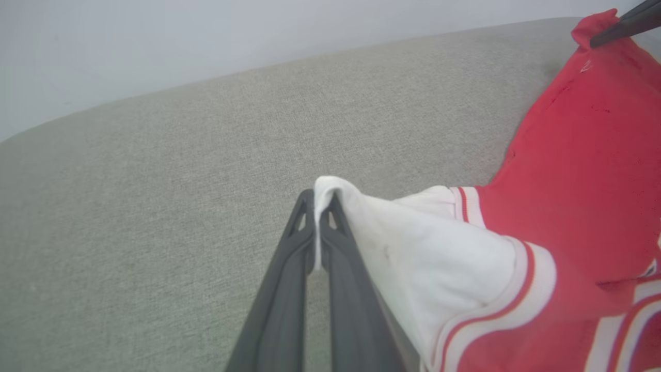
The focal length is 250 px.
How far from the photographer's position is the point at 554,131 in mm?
225

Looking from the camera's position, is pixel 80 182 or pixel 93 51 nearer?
pixel 80 182

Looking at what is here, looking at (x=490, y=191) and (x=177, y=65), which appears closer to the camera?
(x=490, y=191)

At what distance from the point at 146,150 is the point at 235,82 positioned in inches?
5.35

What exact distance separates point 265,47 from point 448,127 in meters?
0.414

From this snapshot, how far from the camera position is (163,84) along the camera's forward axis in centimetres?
48.9

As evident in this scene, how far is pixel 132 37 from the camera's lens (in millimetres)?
421

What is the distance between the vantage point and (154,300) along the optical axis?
15.2 cm

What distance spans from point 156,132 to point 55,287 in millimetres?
160

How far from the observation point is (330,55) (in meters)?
0.352

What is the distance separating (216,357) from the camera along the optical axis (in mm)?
134

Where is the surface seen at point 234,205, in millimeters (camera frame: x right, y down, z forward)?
(-75, 21, 192)

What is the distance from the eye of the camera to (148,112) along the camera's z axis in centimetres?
29.1

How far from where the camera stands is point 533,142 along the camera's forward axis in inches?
8.58

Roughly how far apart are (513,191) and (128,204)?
0.300 meters

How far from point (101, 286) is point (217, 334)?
0.091m

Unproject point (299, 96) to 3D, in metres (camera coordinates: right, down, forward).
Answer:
(-0.036, -0.093, 0.285)

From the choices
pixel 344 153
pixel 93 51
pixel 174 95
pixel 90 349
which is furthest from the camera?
pixel 93 51

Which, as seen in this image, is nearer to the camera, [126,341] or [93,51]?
[126,341]

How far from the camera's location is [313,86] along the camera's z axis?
0.978 feet

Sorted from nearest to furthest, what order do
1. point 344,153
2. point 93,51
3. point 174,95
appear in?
point 344,153
point 174,95
point 93,51

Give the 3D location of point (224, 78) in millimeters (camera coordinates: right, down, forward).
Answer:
(-142, -131, 330)

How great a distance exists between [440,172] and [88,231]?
28.1 centimetres
